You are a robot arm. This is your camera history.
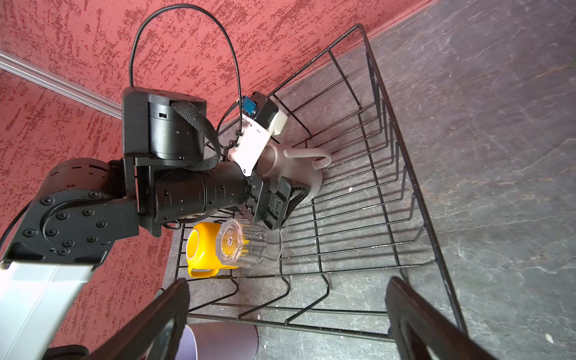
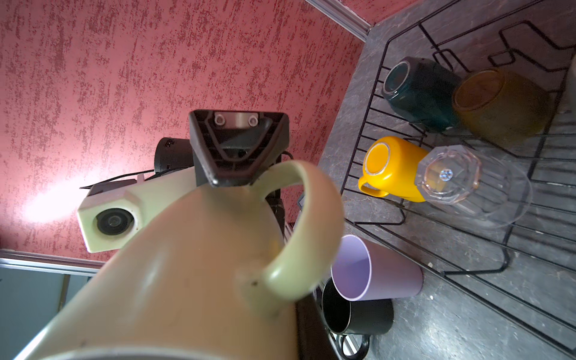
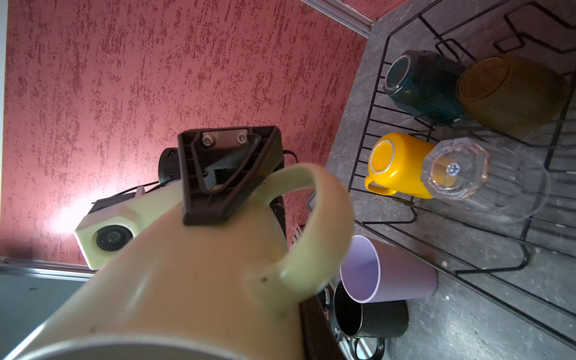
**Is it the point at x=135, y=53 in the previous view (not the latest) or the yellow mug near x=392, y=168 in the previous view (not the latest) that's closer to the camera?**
The yellow mug near x=392, y=168 in the previous view (not the latest).

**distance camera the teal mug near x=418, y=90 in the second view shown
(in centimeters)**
28.4 cm.

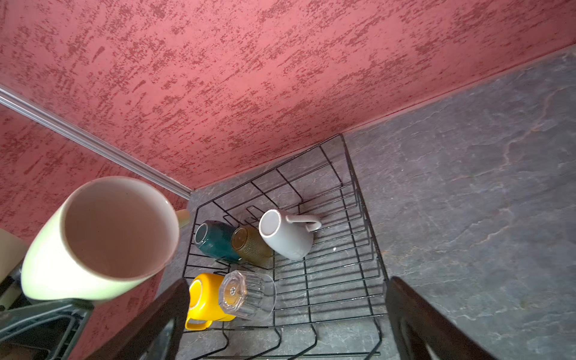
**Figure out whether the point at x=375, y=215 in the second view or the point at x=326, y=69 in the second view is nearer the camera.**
The point at x=375, y=215 in the second view.

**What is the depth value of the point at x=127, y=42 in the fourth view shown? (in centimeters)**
42.1 cm.

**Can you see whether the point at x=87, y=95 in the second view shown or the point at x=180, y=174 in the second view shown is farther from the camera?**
The point at x=87, y=95 in the second view shown.

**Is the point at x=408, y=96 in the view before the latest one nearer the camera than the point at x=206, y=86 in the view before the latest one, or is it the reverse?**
The point at x=408, y=96 in the view before the latest one.

